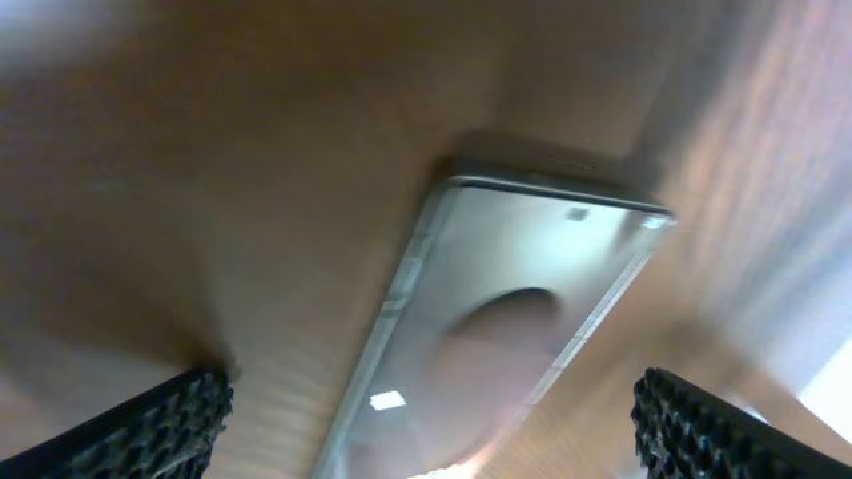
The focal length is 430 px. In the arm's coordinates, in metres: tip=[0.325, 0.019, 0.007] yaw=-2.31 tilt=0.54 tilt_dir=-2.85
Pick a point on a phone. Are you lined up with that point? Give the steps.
Phone: pixel (534, 244)
Going straight down, the gripper lands at: (391, 331)
Offset right in the picture ≈ 0.038 m
Offset up in the picture ≈ 0.017 m
Picture right, in the arm's axes = (cos(yaw), sin(yaw)) = (cos(-2.31), sin(-2.31)) = (-0.674, -0.739)
Picture up, in the arm's axes = (-sin(yaw), cos(yaw)) = (0.739, -0.674)
Move = offset right × picture right + offset up × picture up = 0.038 × (-0.674, -0.739) + 0.017 × (0.739, -0.674) = (-0.013, -0.040) m
Goal = tip + move = (0.325, 0.019) + (-0.013, -0.040) = (0.312, -0.021) m
Distance to move = √((-0.013)² + (-0.040)²) = 0.042 m
Lined up (within 0.02 m)? 0.042 ≥ 0.02, so no
